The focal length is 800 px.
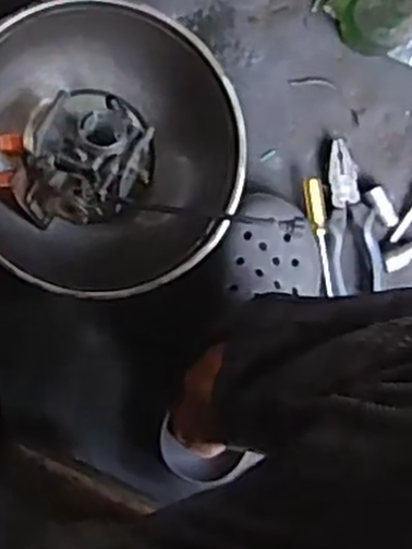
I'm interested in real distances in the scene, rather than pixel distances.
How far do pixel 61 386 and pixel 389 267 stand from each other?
342mm

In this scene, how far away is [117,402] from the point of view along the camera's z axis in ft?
2.60

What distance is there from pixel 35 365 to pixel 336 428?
0.46 meters

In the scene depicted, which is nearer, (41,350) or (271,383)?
(271,383)

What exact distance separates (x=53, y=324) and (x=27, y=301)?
3.5cm

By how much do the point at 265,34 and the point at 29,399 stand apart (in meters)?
0.42

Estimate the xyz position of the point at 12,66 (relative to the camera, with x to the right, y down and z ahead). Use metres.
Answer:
(-0.173, -0.186, 0.705)

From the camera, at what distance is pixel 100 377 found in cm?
78.9

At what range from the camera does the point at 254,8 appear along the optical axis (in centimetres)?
78.8

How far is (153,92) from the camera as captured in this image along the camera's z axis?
74.6 centimetres

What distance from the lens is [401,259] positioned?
81.1cm

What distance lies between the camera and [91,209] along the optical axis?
0.70 m

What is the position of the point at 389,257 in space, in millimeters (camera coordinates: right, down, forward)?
(176, -15, 813)

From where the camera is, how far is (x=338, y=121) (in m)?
0.81

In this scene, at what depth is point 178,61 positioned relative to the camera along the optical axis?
0.71 meters

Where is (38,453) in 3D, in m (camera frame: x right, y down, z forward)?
(-0.145, 0.156, 0.674)

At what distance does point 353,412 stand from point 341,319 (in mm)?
164

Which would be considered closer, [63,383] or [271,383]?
[271,383]

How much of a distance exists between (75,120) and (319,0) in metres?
0.27

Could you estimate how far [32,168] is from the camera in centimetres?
72.5
